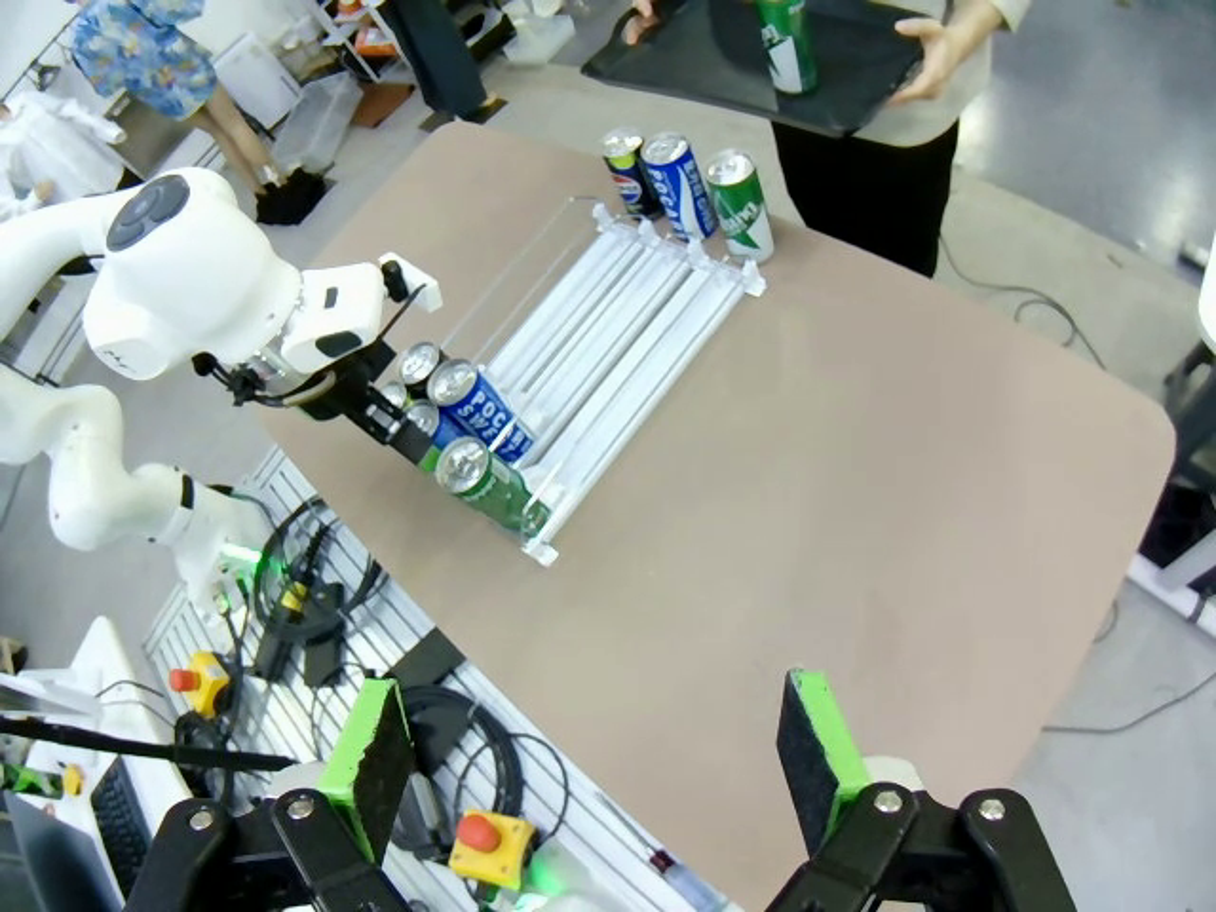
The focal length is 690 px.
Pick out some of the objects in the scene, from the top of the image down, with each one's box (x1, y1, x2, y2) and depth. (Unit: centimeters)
1. clear plastic bin: [274, 72, 361, 173]; 276.3 cm
2. blue soda can: [642, 133, 716, 239]; 66.9 cm
3. clear plastic bin: [437, 198, 766, 566]; 78.0 cm
4. blue soda can: [428, 359, 534, 464]; 62.4 cm
5. blue soda can: [405, 401, 467, 452]; 62.4 cm

